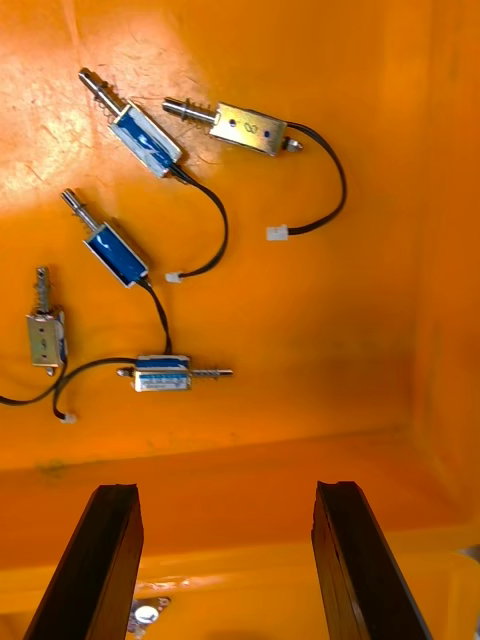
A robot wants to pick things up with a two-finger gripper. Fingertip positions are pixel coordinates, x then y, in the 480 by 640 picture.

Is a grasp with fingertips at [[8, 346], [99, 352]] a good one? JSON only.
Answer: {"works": true}

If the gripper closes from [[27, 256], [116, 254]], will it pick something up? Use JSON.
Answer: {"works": false, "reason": "slips"}

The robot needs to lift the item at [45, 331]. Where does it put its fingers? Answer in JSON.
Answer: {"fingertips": [[21, 349], [88, 350]]}

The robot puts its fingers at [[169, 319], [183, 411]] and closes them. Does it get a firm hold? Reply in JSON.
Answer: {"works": true}

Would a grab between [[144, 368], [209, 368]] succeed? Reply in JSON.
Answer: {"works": false, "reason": "too_narrow"}

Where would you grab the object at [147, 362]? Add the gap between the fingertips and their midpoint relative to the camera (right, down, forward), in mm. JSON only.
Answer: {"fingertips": [[176, 395], [177, 338]], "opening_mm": 36, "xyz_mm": [-30, 32, 218]}

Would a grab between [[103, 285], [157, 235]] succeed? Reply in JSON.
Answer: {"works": true}

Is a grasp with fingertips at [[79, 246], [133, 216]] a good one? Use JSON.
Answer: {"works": true}

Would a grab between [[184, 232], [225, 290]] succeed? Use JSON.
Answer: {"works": true}

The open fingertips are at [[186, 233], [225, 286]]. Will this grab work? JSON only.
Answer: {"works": true}

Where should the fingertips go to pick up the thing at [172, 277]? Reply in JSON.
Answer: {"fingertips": [[186, 242], [219, 284]]}

